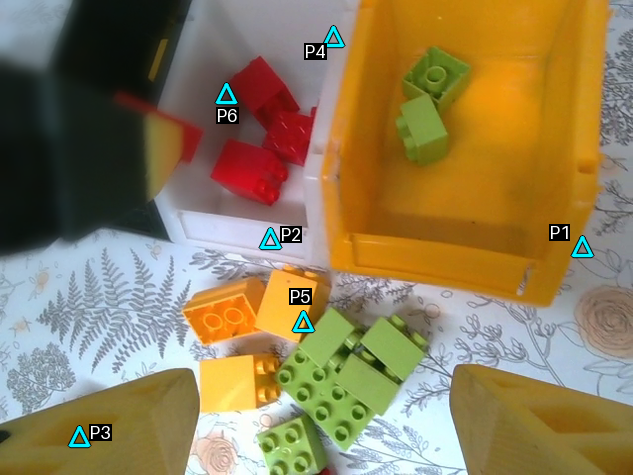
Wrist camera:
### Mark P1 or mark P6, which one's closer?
Mark P1

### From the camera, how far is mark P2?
Around 0.242 m

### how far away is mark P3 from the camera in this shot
Around 0.069 m

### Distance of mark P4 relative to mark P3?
Around 0.279 m

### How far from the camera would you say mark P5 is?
Around 0.231 m

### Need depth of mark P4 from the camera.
Around 0.275 m

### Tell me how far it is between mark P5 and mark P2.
Around 0.054 m

